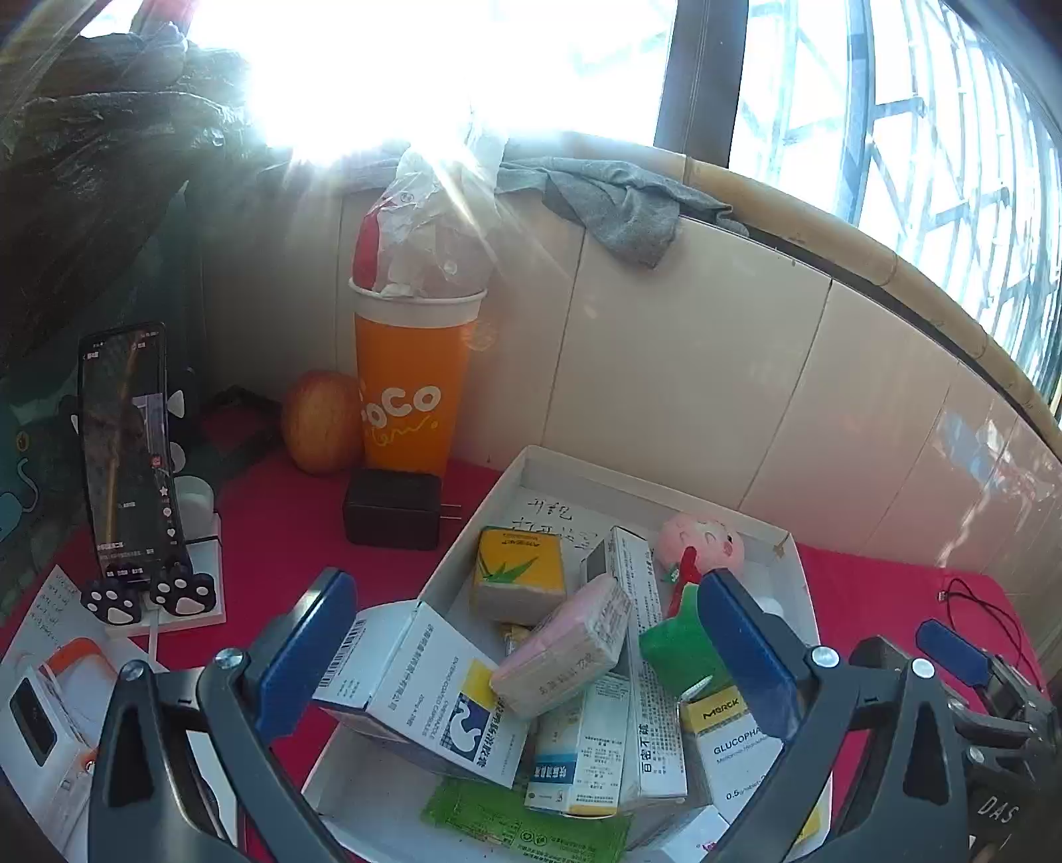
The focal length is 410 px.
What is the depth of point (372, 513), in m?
0.254
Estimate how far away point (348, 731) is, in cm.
13.5
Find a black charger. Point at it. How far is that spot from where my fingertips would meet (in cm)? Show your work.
Where the fingertips would meet: at (525, 555), depth ≈ 13.1 cm
Black charger: at (392, 508), depth ≈ 25.5 cm
Ahead = object depth − fingertip depth = 25.5 − 13.1 = 12.4 cm
Right of the fingertips ≈ -8.6 cm
Down from the fingertips ≈ 0.4 cm
Straight-line distance = √(ahead² + right² + down²) = √(12.4² + (-8.6)² + 0.4²) = 15.1 cm
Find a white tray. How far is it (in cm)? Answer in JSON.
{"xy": [633, 506], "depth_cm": 33.2}
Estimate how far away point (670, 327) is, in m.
0.280
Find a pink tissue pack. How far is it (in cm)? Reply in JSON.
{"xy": [565, 654], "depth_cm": 13.7}
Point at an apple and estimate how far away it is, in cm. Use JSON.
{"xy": [322, 422], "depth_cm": 27.8}
